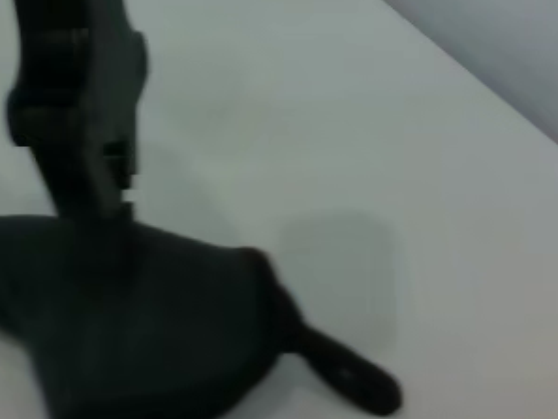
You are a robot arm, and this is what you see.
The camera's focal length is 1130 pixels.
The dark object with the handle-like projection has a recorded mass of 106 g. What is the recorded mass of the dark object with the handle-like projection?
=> 106 g
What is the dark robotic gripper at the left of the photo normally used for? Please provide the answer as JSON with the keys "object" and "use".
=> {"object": "gripper", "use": "grasping and holding objects"}
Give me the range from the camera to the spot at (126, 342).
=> 388 mm
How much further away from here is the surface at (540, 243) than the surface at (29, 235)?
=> 138 mm
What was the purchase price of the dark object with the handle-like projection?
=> The photo cannot show its price.
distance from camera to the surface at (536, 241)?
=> 553 mm
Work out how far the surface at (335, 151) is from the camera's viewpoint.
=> 584 mm
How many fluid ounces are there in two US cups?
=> There are 16 US fluid ounces in two US cups.
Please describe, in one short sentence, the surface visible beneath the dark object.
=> The surface is plain, smooth and whitish.
